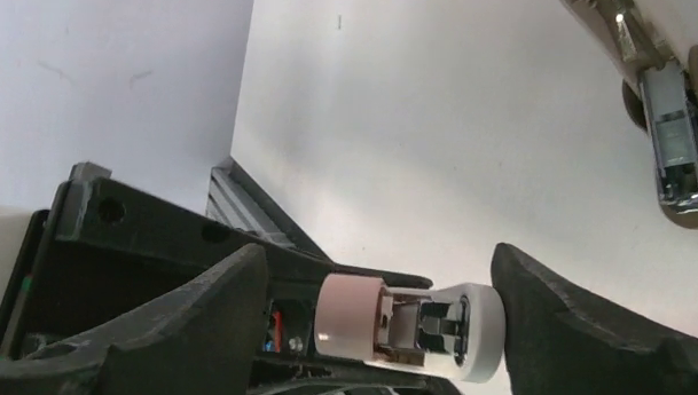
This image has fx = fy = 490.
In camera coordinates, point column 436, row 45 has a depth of 32 centimeters.
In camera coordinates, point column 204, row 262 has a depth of 17 centimeters.
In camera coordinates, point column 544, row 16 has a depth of 25 centimeters.
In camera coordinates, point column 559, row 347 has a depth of 9 centimeters.
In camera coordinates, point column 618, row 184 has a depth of 21 centimeters.
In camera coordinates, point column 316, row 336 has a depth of 13 centimeters.
